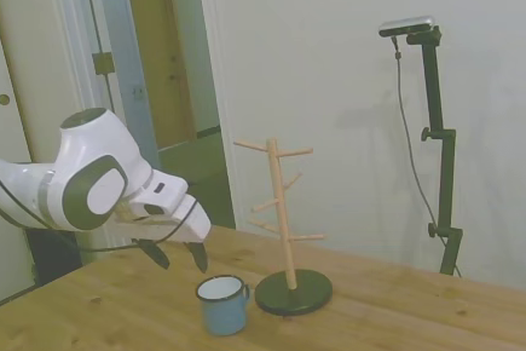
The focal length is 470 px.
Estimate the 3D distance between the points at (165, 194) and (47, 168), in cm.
16.9
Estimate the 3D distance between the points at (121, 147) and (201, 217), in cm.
16.8
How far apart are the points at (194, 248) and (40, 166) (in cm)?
27.7
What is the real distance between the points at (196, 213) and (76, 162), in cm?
20.1
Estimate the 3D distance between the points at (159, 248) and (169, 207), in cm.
19.1
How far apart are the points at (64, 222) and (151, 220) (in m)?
0.178
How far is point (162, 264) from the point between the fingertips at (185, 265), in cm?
4.4
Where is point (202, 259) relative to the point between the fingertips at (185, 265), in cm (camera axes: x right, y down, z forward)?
3.6, -1.9, -4.1
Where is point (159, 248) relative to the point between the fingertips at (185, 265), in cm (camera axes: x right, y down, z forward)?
-4.9, -3.2, -0.3
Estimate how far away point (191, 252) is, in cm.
81.3
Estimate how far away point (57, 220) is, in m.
0.628
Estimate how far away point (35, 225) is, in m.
0.669
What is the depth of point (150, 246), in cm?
85.3
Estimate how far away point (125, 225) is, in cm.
81.8
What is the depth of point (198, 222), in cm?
74.9
